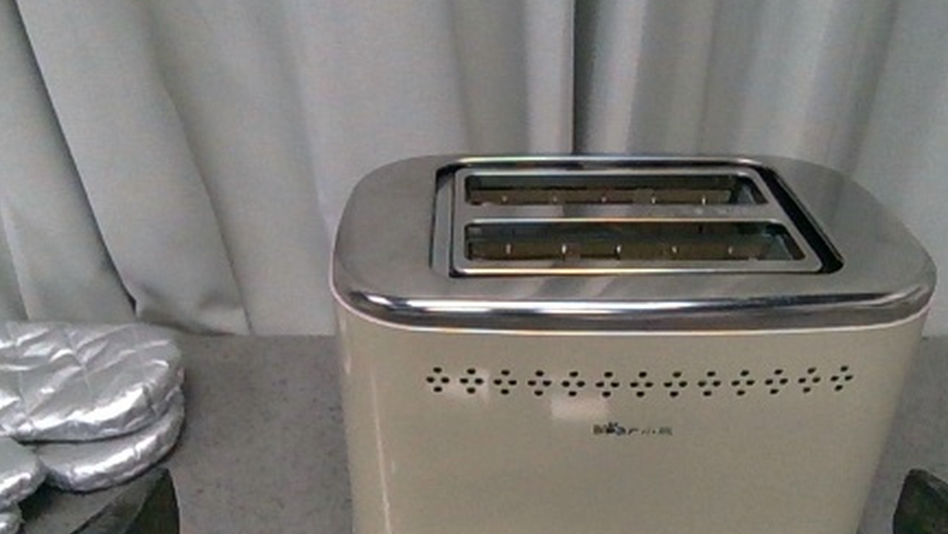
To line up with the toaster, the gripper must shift right.
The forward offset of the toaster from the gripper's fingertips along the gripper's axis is 202 mm.
